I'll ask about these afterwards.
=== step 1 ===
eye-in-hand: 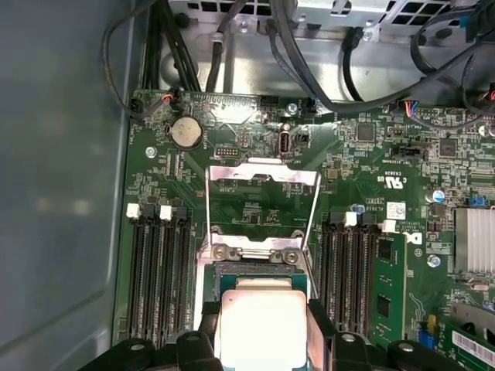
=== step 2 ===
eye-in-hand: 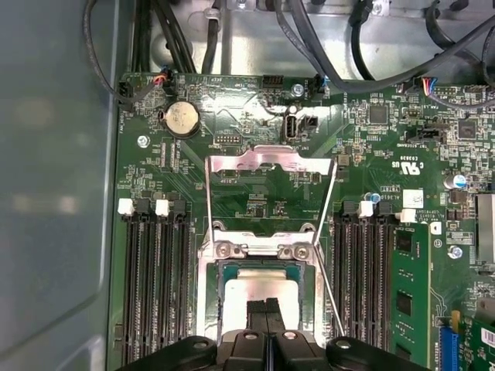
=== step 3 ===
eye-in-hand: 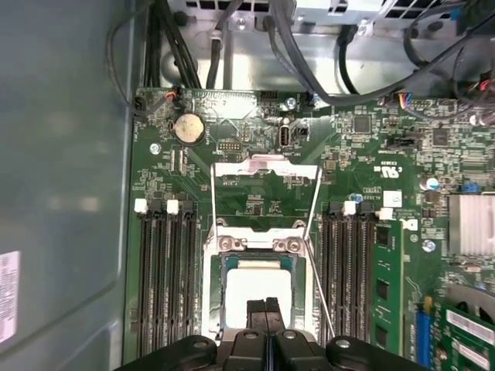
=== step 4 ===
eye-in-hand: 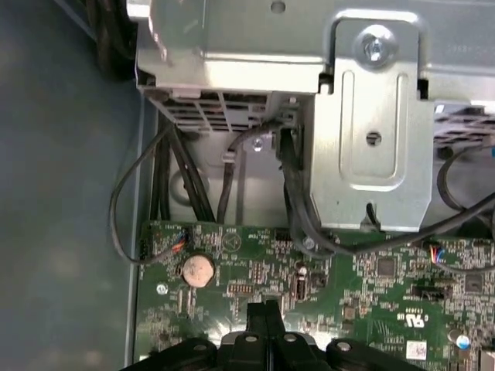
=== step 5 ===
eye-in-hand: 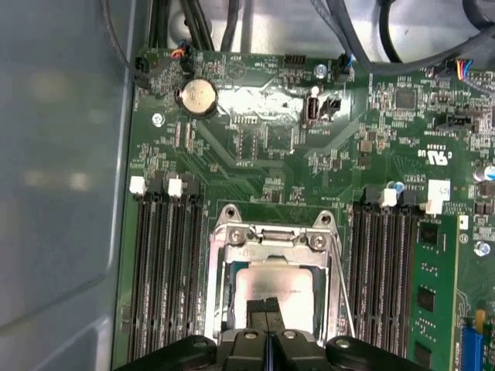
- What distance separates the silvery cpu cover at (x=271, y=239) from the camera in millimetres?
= 173
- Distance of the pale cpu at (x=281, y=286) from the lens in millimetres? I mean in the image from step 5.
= 169
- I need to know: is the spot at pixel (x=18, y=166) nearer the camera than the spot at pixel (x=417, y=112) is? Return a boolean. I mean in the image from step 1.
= True
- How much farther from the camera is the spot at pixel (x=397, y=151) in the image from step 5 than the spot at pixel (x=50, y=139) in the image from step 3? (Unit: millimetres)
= 55
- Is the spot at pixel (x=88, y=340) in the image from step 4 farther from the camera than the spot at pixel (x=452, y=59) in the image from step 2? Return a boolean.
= False
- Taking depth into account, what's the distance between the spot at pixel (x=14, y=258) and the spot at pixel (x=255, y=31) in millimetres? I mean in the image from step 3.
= 214
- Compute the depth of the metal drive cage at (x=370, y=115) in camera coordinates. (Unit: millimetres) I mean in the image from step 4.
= 121
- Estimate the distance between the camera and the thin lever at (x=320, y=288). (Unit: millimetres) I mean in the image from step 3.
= 210
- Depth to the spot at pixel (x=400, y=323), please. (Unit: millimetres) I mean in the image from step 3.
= 180
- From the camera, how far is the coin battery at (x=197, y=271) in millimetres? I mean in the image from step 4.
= 196
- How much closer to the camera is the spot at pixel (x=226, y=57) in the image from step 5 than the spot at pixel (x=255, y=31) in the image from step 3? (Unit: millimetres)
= 51
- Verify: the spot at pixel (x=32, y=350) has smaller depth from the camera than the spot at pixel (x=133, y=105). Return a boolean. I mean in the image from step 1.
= True
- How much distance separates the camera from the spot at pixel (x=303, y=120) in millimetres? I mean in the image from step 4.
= 135
